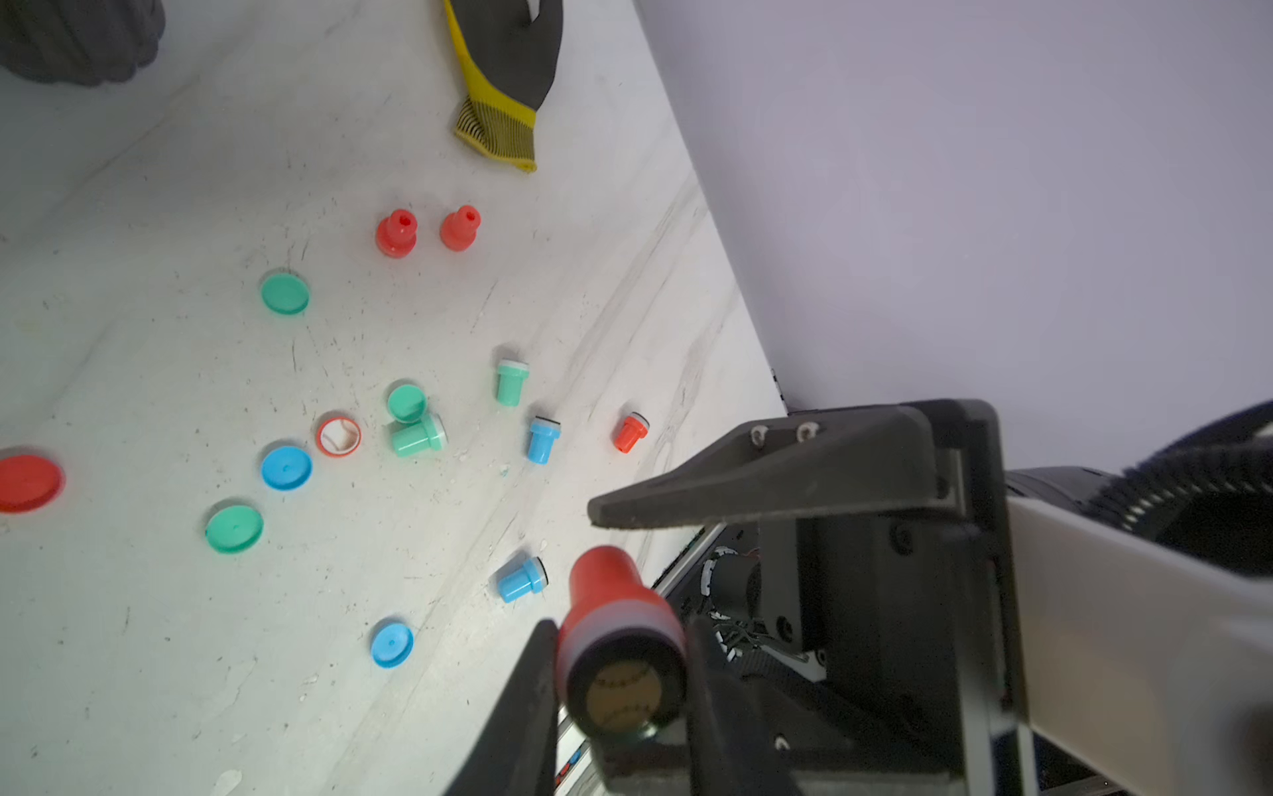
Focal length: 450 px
the red cap or the red stamp nearer to camera

the red stamp

Would a 4 cm slot accommodate the red stamp widthwise? Write 1 for yes and 0 for no.

1

